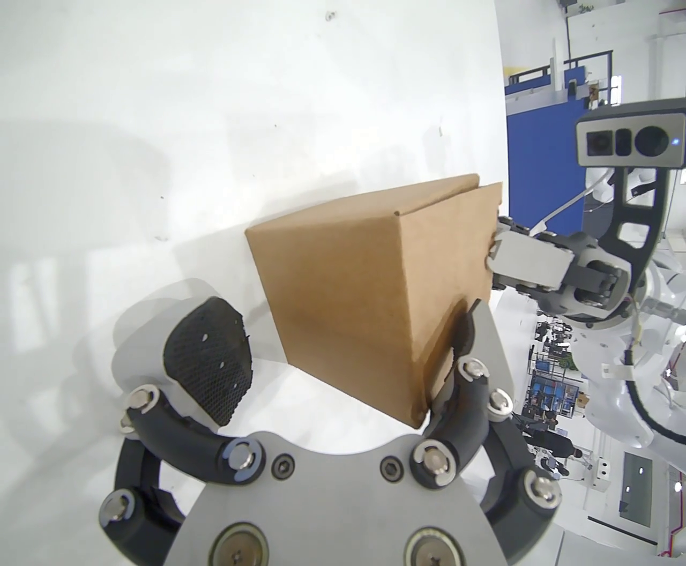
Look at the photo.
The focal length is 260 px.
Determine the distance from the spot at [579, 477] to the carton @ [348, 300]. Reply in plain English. The spot at [579, 477] and the carton @ [348, 300] are 7653 millimeters apart.
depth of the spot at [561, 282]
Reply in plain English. The distance from the camera to the spot at [561, 282] is 132 millimeters.
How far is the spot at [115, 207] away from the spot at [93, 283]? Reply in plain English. The distance of the spot at [115, 207] from the spot at [93, 283] is about 27 millimeters.
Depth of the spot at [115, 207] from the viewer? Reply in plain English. The distance between the lens and the spot at [115, 207] is 84 millimeters.
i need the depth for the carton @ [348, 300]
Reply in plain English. In this image, the depth of the carton @ [348, 300] is roughly 91 millimeters.
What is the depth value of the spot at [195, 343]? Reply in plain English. From where the picture was taken, the spot at [195, 343] is about 90 millimeters away.
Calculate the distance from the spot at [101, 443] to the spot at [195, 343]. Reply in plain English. Taking depth into account, the spot at [101, 443] and the spot at [195, 343] are 52 millimeters apart.
